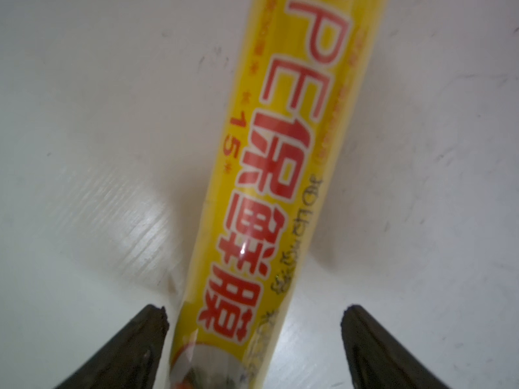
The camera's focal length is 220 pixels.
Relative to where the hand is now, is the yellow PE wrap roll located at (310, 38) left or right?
right
